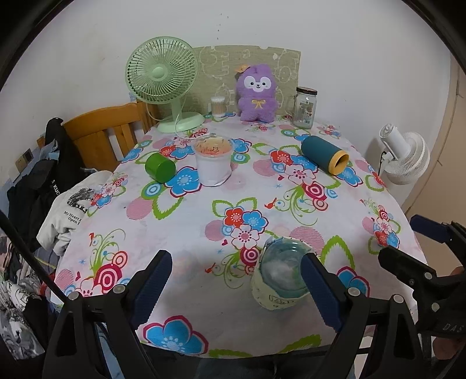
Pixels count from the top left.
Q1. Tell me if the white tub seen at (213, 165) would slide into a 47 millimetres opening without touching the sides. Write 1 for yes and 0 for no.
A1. 0

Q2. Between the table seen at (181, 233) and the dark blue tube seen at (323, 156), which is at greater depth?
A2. The dark blue tube is the more distant one.

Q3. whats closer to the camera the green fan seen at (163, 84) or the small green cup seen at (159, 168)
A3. The small green cup, it seems.

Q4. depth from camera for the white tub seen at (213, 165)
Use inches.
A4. About 11.7 inches.

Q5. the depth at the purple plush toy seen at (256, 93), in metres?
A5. It's roughly 0.511 metres from the lens.

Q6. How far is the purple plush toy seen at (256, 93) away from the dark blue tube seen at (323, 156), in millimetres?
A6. The distance is about 331 millimetres.

